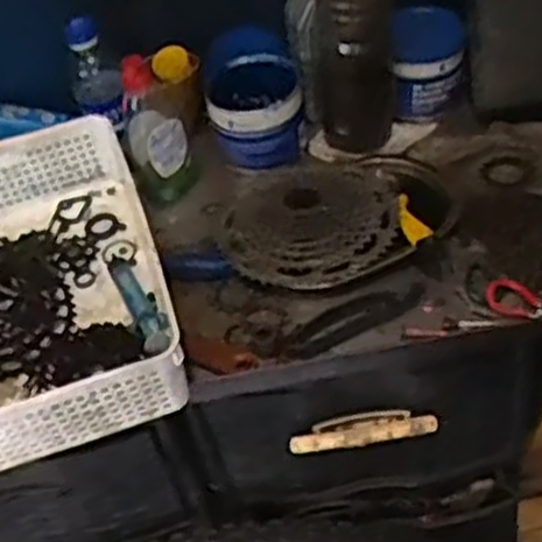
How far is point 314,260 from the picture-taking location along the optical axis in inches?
32.32

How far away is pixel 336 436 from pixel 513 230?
10.40 inches

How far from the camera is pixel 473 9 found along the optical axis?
3.239 feet

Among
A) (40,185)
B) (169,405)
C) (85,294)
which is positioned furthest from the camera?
(40,185)

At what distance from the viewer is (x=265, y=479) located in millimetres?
911

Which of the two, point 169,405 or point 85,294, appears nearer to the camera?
point 169,405

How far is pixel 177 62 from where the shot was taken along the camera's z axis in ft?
3.214

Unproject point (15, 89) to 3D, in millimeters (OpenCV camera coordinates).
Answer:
(-294, -209, 1027)

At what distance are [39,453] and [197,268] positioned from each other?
0.245m

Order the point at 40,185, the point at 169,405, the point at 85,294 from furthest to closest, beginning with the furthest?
the point at 40,185
the point at 85,294
the point at 169,405

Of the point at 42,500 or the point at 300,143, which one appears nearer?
the point at 42,500

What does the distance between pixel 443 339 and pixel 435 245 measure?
0.099 m

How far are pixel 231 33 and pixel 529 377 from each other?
0.491 m

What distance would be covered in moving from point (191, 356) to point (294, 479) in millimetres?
209

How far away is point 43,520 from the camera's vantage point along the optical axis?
89.8cm

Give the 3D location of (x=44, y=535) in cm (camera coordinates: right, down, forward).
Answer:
(-23.5, 27.5, 92.1)

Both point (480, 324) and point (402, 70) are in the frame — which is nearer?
point (480, 324)

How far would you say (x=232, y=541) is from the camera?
85.5cm

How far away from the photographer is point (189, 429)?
83.8cm

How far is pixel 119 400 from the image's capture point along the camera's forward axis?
2.286ft

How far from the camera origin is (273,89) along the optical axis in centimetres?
99.3

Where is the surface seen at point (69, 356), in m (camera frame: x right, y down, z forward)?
(-0.173, 0.073, 0.764)

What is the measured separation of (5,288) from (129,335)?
0.131 m
